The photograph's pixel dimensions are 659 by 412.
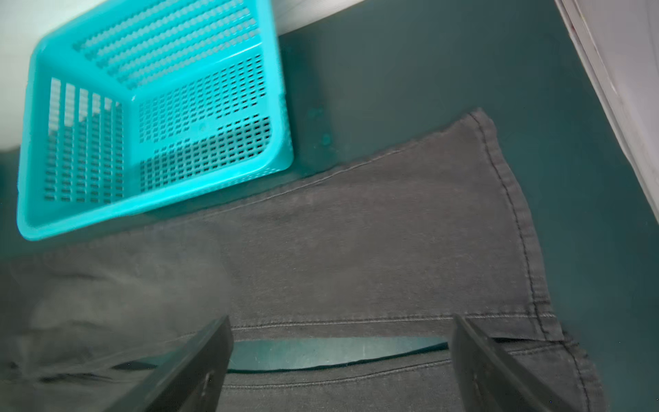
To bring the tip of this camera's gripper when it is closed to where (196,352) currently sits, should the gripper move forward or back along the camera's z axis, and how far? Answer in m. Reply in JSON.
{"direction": "back", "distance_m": 0.022}

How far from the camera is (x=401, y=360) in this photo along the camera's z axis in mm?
252

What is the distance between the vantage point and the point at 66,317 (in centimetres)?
38.2

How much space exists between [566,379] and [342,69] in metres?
0.40

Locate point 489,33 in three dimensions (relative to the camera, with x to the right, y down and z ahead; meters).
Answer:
(0.189, -0.189, 0.275)

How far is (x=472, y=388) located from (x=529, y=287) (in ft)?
0.71

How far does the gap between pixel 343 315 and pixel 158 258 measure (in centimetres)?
29.4

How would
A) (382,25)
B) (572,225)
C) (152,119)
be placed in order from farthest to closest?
1. (152,119)
2. (382,25)
3. (572,225)

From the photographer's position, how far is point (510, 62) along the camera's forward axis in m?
0.27

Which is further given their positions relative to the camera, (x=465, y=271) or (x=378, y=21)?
(x=378, y=21)

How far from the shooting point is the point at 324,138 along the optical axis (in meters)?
0.31

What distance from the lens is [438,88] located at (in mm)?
281

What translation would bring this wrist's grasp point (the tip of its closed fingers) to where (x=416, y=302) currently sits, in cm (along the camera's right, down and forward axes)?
(9.4, 5.2, 16.0)

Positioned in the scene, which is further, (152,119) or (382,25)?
(152,119)

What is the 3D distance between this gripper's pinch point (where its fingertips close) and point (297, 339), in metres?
0.22

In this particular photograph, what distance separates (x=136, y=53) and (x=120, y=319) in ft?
1.25

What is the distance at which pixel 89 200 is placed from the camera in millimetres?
339

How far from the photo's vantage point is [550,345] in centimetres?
22.2

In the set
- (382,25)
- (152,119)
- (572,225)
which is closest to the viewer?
(572,225)

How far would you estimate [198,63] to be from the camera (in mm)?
377

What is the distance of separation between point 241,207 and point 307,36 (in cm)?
25.3

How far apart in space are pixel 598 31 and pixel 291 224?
1.299 ft

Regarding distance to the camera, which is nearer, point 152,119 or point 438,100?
point 438,100

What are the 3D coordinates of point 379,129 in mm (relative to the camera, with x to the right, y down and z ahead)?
(61, -87, 292)

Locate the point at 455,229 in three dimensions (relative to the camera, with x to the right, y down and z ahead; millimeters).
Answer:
(137, 27, 254)

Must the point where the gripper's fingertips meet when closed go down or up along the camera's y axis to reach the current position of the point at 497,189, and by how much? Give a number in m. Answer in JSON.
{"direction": "up", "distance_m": 0.065}

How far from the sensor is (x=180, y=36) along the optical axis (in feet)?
1.12
